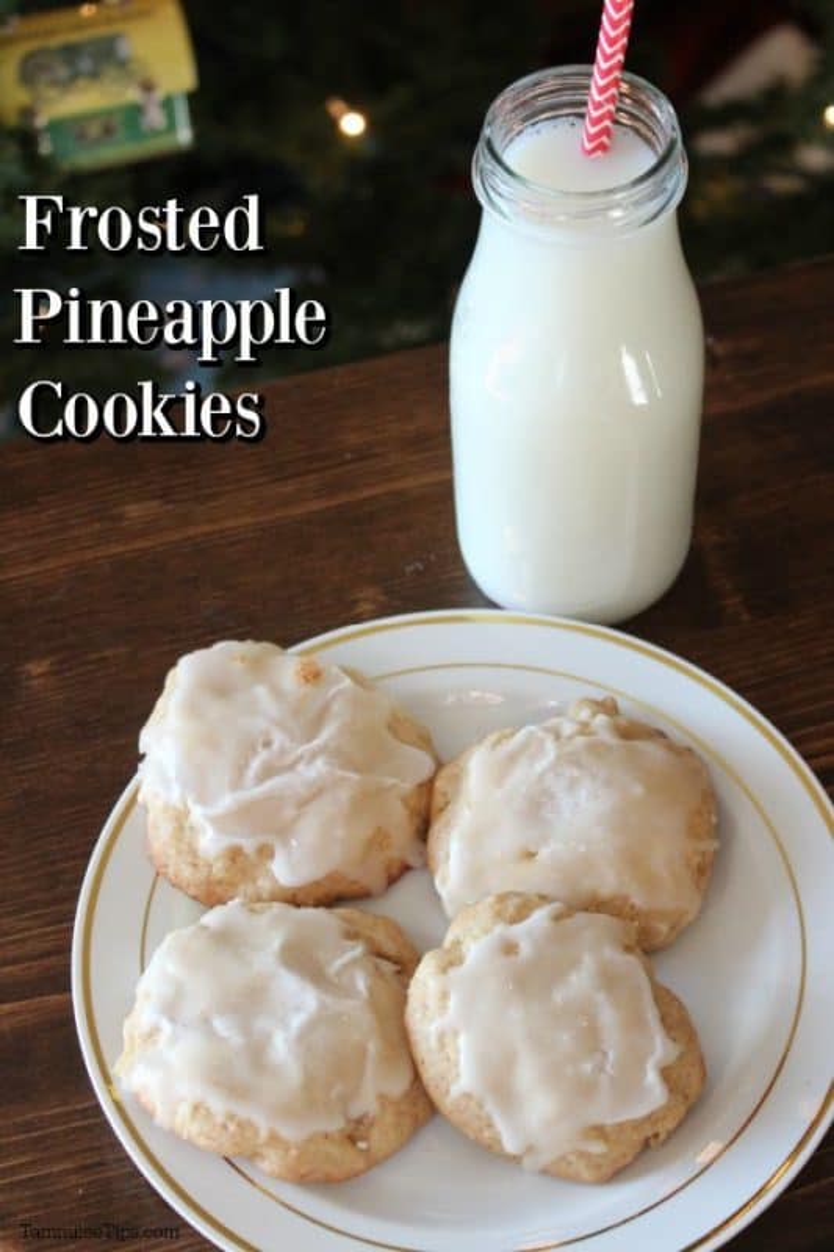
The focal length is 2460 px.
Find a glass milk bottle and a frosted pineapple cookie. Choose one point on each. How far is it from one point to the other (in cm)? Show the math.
Glass milk bottle: at (578, 357), depth ≈ 61.2 cm
Frosted pineapple cookie: at (279, 1038), depth ≈ 56.7 cm
Gap across the image ≈ 17.7 cm
Depth gap = 61.2 - 56.7 = 4.5 cm
Distance = √(gap across the image² + depth gap²) = √(17.7² + 4.5²) = 18.3 cm
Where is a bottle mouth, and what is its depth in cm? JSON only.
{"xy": [579, 204], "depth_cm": 58.4}
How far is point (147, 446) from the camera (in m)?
0.741
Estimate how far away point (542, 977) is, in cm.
56.8
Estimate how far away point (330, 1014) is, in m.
0.570
